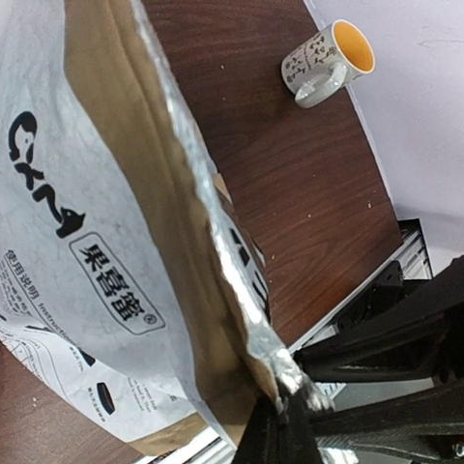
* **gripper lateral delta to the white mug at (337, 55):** Right by 3 inches
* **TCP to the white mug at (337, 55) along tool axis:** 15 inches
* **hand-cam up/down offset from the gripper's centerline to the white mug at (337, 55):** Up by 6 inches
